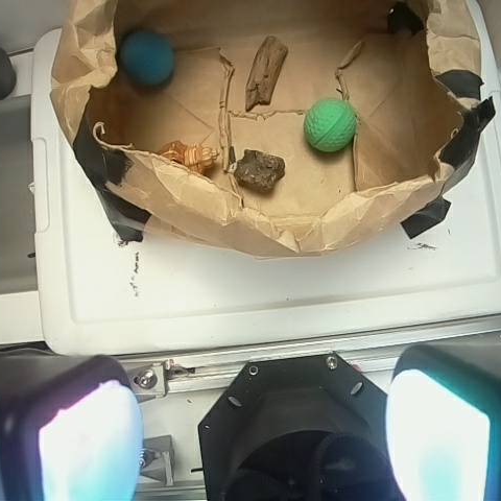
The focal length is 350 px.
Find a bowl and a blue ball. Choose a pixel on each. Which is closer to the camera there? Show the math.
Bowl: pixel (280, 235), depth ≈ 15.1 cm
Blue ball: pixel (146, 57), depth ≈ 26.0 cm
Compare the depths: 15.1 < 26.0
Closer to the camera: bowl
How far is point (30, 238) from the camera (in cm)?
29.0
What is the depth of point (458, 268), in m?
0.27
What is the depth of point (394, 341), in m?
0.27
